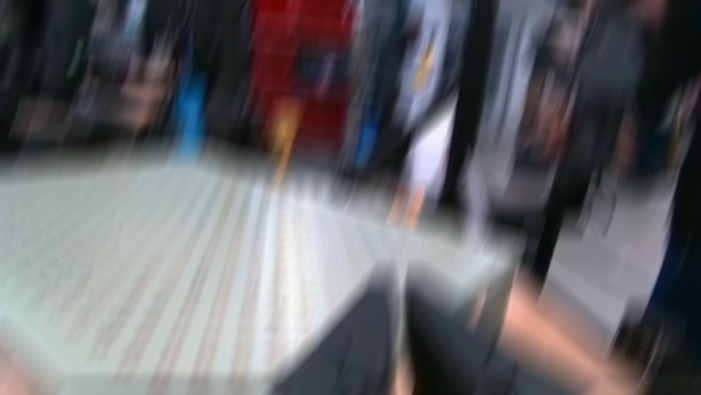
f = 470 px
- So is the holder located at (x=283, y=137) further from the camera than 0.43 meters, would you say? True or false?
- True.
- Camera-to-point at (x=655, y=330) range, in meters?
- About 0.411 meters.
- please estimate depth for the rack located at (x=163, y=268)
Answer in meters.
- About 0.210 meters.
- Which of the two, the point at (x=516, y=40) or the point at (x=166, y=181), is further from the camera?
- The point at (x=516, y=40).
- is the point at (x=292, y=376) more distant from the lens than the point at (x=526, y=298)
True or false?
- False.
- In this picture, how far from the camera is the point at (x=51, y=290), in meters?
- About 0.178 meters.
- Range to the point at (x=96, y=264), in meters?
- About 0.204 meters.
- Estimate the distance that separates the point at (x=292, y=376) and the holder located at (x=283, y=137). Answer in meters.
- About 0.646 meters.
